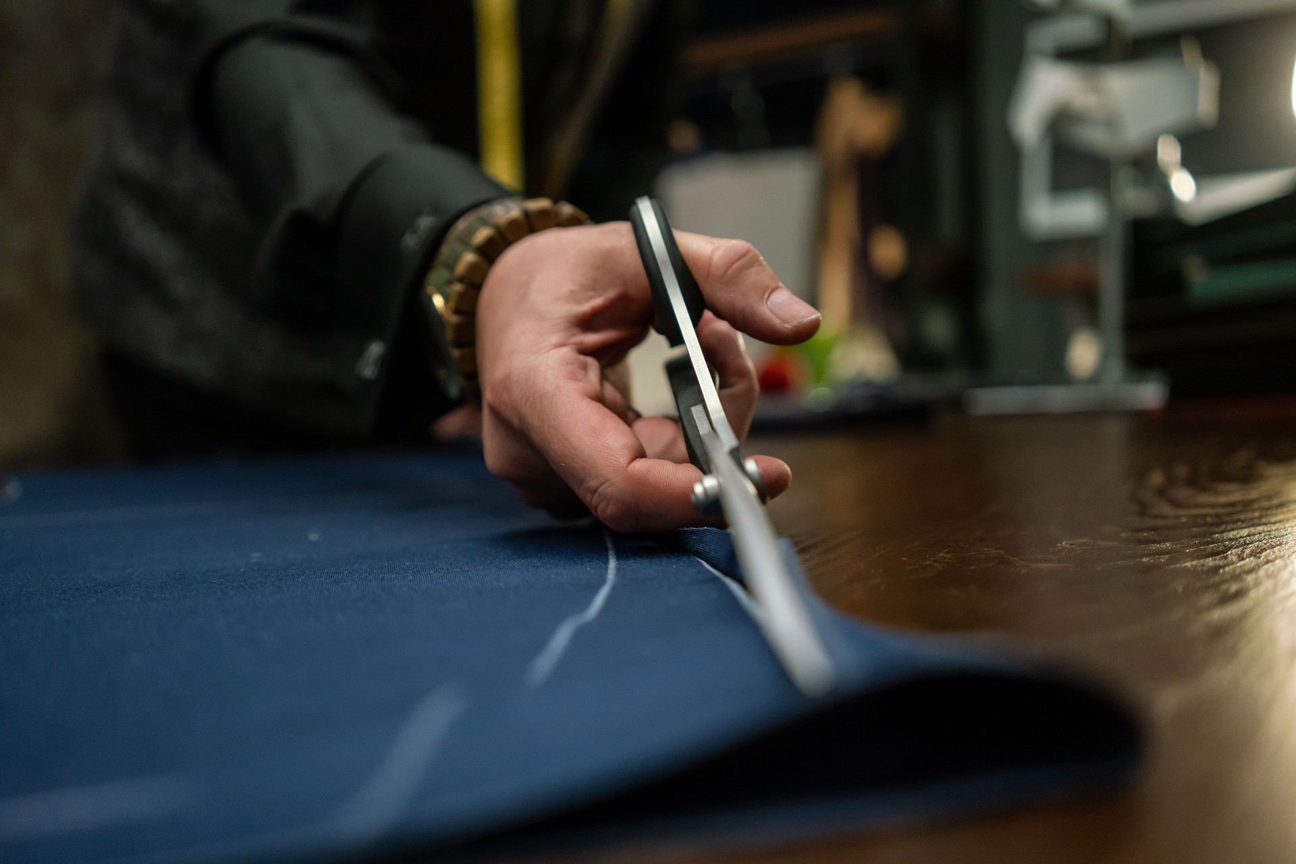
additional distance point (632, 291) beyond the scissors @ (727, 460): 0.145 m
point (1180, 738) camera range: 0.320 m
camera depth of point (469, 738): 0.320 m
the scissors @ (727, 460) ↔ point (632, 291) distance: 0.169 m
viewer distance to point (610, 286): 0.580 m
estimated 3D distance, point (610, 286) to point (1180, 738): 0.342 m
